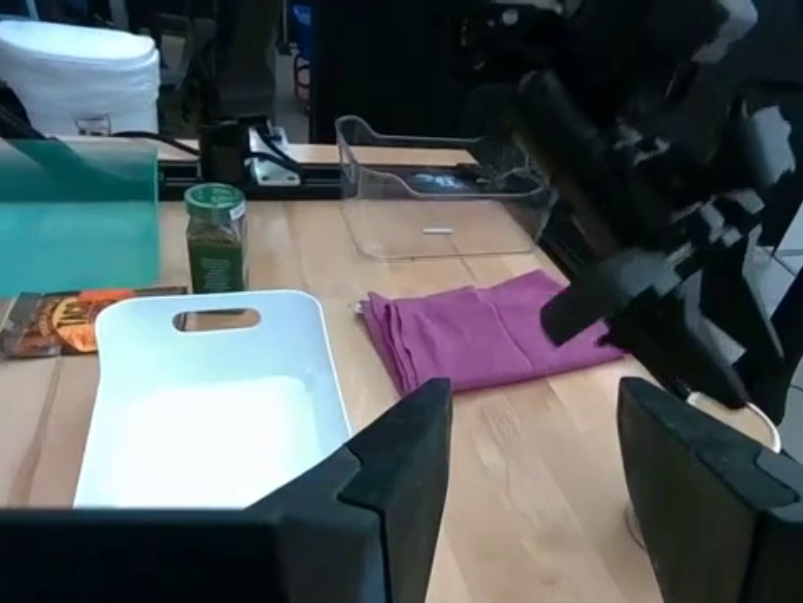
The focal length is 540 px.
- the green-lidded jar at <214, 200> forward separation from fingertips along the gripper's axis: 0.338 m
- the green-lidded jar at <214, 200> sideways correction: left 0.222 m
